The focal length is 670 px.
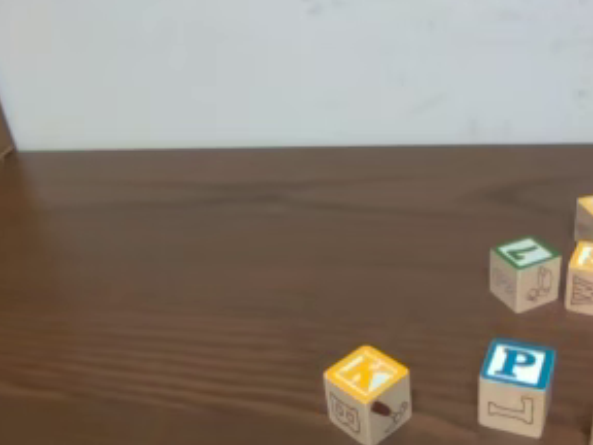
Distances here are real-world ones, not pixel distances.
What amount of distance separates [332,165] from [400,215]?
0.389ft

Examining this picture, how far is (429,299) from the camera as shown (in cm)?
40.6

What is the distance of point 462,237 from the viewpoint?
0.465 meters

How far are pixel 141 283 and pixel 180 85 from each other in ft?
0.846

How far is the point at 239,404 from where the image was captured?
0.346 metres

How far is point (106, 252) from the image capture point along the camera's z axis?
516 millimetres

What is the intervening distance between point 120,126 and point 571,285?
0.489 m

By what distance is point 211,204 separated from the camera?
56.6 centimetres

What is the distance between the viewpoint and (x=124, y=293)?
1.510ft

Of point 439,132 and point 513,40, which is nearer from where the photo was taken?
point 513,40

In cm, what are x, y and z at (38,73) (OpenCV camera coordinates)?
(-26.1, -15.1, 69.5)

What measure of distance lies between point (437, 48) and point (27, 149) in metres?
0.452

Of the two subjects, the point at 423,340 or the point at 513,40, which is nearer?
the point at 423,340

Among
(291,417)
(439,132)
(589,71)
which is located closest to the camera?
(291,417)

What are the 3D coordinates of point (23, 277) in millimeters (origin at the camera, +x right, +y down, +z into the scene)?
(-200, 41, 496)

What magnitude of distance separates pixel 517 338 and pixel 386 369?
96 mm

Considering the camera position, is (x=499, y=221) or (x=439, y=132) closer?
(x=499, y=221)

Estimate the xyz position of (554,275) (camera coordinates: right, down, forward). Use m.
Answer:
(0.148, 0.030, 0.377)

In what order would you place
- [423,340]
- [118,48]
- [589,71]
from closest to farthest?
[423,340] < [589,71] < [118,48]

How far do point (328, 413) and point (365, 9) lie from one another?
14.82 inches

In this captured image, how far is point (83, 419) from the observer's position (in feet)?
1.158

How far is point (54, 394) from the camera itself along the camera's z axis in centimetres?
37.4

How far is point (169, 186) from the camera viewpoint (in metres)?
0.609
